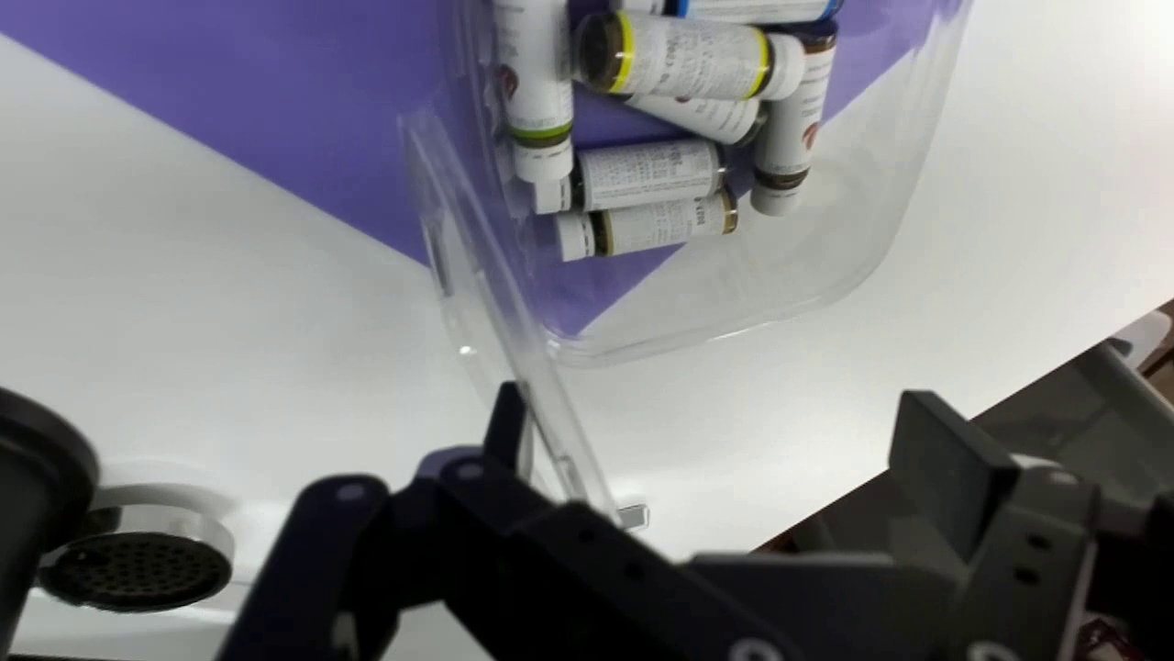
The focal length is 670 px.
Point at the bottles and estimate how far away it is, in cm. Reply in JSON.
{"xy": [646, 173], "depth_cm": 25.9}
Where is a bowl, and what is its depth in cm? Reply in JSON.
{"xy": [815, 265], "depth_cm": 36.4}
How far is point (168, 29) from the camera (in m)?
0.214
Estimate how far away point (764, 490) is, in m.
0.548
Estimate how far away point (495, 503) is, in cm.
10.7
